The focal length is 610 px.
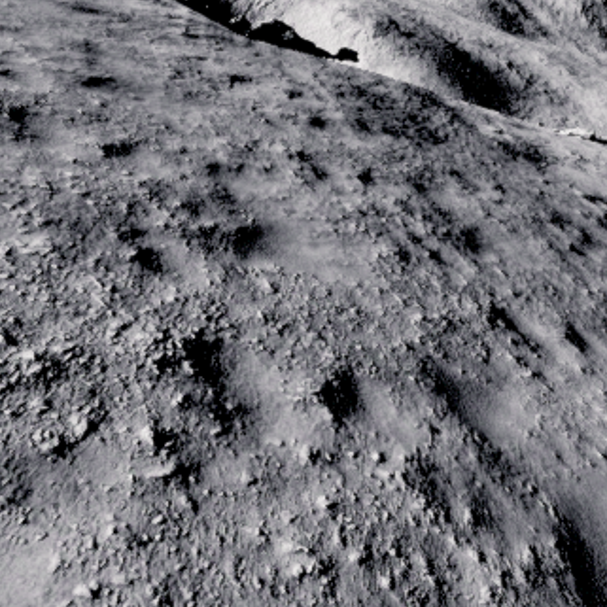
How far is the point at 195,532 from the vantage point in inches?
119

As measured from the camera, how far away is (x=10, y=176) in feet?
17.8

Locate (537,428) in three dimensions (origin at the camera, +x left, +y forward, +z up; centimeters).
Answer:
(-206, 522, -108)

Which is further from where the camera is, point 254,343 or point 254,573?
point 254,343

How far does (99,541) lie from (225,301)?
2.47 m

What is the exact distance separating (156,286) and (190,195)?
2.07 metres

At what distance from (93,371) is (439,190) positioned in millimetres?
8174

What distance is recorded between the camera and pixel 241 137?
910cm

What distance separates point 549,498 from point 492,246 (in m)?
5.30

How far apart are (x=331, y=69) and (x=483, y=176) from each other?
6510 millimetres

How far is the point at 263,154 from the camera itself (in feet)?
29.0

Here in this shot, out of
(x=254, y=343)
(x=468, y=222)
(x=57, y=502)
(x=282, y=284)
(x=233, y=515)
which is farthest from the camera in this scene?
(x=468, y=222)

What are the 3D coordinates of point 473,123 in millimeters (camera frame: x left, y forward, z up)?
(-5241, 17957, 5533)

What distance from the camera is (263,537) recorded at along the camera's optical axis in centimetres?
315

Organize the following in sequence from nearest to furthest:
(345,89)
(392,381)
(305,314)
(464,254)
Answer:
(392,381), (305,314), (464,254), (345,89)

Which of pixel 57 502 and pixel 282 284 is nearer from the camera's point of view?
pixel 57 502

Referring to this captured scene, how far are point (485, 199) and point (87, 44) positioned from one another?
7.48 m

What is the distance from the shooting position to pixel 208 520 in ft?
10.2

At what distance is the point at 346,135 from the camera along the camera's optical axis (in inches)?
449

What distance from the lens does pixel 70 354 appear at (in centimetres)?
378

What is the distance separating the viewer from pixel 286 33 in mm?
21814

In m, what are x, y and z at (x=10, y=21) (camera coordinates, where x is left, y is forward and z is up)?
(4.55, 9.56, 4.43)

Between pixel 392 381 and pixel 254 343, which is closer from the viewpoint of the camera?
pixel 254 343
